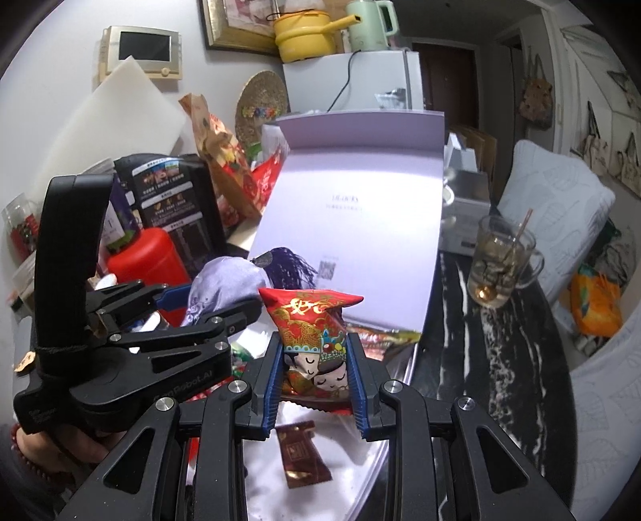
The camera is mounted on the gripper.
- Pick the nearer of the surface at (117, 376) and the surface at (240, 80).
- the surface at (117, 376)
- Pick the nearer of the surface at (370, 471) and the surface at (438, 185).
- the surface at (370, 471)
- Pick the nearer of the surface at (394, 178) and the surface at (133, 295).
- the surface at (133, 295)
